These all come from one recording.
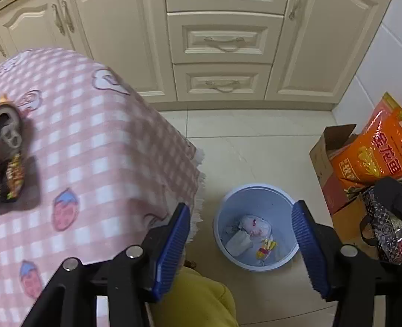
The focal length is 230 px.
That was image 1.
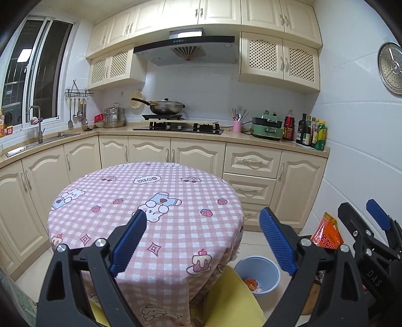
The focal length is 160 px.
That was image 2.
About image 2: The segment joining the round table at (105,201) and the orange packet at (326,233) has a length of 117 cm.
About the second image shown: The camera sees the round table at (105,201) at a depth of 35 cm.
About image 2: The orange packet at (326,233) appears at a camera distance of 69 cm.
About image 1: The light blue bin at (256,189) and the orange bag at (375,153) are 46 cm apart.
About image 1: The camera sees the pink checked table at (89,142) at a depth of 17 cm.
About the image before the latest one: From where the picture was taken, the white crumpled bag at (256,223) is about 79 cm away.
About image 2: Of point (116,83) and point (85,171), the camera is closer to point (85,171).
